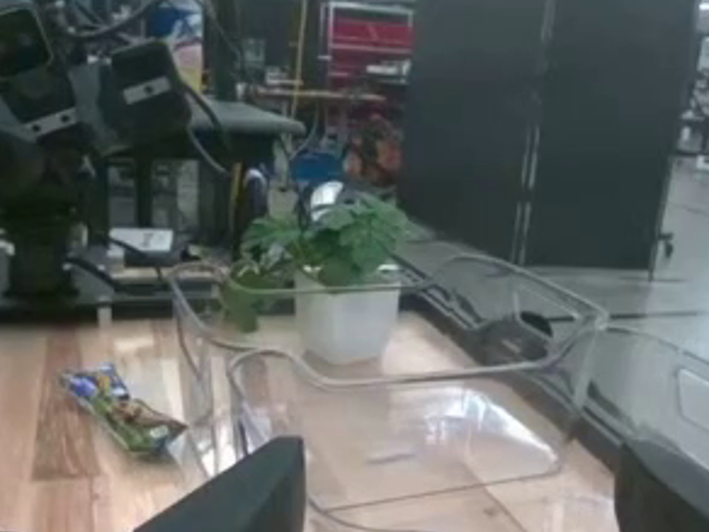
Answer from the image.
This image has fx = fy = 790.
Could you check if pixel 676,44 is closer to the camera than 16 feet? Yes.
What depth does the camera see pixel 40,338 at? About 2 feet.
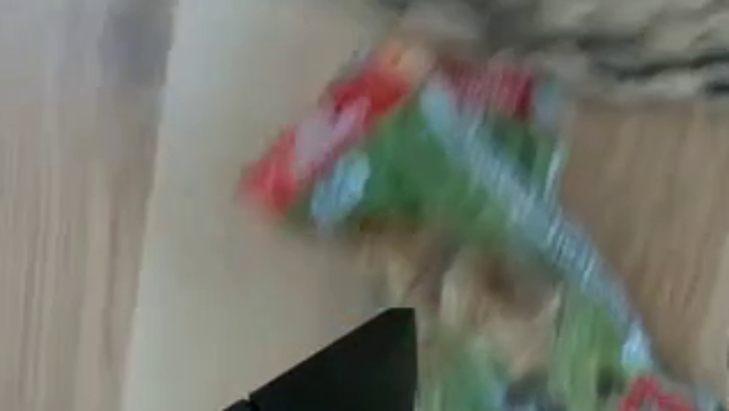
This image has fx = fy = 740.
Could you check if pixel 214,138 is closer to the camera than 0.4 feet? No.
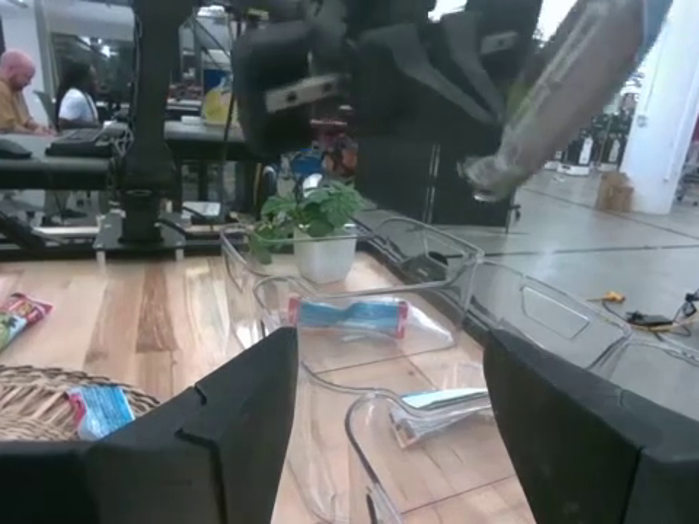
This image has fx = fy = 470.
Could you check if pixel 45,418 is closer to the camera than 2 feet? Yes.
